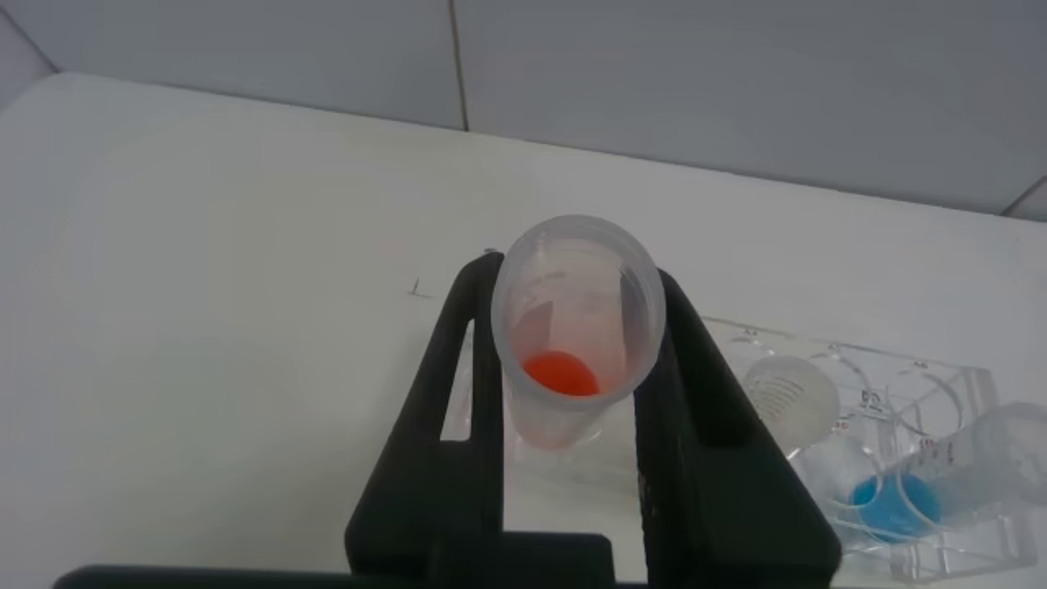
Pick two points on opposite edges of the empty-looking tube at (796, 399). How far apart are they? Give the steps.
Real size ≈ 3.2 cm
Edges: (771, 357), (820, 439)
Size in the image = √((820 - 771)² + (439 - 357)²) = 96 px
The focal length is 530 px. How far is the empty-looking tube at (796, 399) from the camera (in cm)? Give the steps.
Distance from the camera = focal length · real size / size in the image = 530 · 3.2 / 96 = 17.7 cm
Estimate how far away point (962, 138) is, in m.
0.334
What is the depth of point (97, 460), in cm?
30.0
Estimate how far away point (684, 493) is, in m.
0.075
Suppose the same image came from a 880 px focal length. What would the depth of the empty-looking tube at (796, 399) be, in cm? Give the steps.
Distance from the camera = focal length · real size / size in the image = 880 · 3.2 / 96 = 29.3 cm
